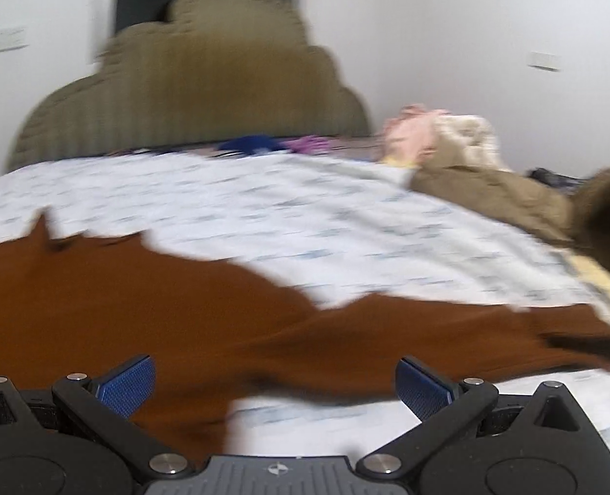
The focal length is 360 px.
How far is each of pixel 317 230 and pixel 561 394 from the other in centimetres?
40.6

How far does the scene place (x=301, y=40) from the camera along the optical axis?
5.769ft

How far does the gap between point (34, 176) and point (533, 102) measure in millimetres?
2261

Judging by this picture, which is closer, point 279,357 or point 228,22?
point 279,357

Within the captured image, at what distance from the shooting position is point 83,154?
1.178 m

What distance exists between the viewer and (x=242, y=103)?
163.4cm

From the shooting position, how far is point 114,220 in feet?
1.552

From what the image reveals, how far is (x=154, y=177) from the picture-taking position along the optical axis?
26.53 inches

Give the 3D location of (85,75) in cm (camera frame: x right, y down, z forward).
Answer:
(-83.4, -69.3, 111.4)

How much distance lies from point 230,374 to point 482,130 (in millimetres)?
1010

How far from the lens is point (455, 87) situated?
6.401 feet

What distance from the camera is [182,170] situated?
0.717 meters

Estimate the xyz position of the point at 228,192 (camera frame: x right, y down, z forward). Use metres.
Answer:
(-0.132, -0.098, 0.620)

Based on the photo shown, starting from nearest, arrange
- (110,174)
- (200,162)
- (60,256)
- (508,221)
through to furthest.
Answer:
1. (60,256)
2. (508,221)
3. (110,174)
4. (200,162)

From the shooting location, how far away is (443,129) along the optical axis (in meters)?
0.924

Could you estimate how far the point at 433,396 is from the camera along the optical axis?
0.097 m

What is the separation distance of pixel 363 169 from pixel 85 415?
76.4 cm

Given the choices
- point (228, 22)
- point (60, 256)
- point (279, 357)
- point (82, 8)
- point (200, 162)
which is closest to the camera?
point (279, 357)

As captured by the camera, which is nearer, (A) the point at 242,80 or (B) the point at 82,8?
(B) the point at 82,8

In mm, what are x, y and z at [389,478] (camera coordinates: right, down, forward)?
(15, 39, 52)

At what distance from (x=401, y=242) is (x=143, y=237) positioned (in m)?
0.312

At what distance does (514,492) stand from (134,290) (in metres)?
0.326

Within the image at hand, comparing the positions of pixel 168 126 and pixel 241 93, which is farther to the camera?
pixel 241 93
